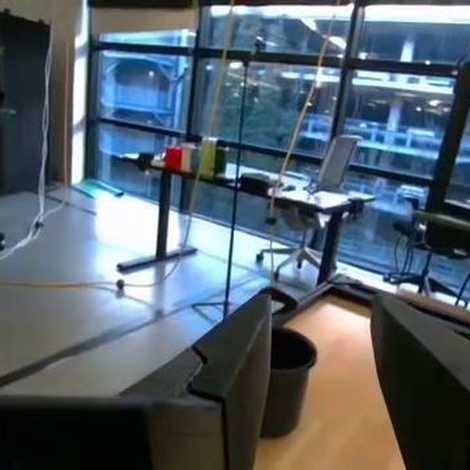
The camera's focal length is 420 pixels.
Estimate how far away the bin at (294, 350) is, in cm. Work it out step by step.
Actual size ≈ 11.4 cm
Edges: (284, 435), (295, 332)
Size in the image = √((295 − 284)² + (435 − 332)²) = 104 px
Depth = focal length × actual size ÷ size in the image = 420 × 11.4 ÷ 104 = 46.0 cm
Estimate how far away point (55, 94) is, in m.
3.84
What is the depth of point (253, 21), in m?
3.50
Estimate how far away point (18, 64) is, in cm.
345.4
